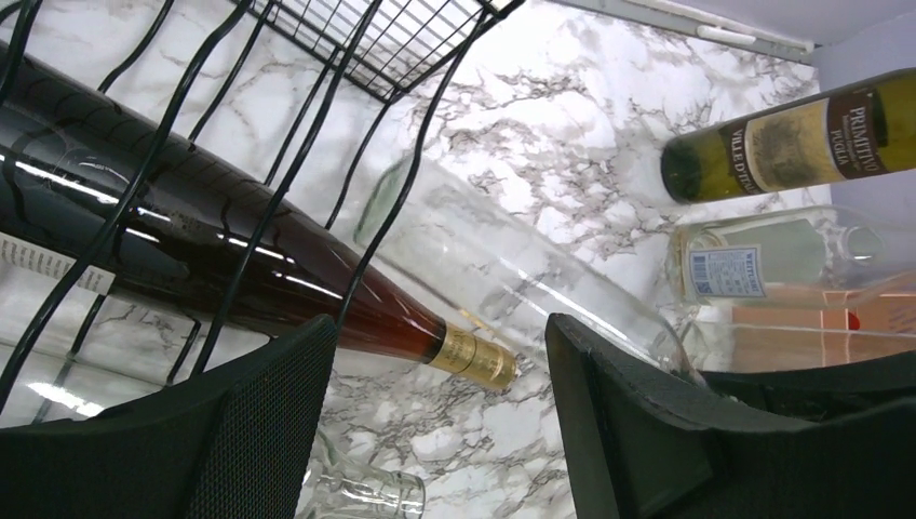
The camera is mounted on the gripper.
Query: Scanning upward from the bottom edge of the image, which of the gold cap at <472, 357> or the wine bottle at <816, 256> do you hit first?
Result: The gold cap.
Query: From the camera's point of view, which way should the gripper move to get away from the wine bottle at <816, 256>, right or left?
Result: Left.
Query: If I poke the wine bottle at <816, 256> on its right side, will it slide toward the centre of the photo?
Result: Yes.
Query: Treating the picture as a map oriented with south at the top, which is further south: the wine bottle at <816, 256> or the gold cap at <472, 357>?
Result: The wine bottle.
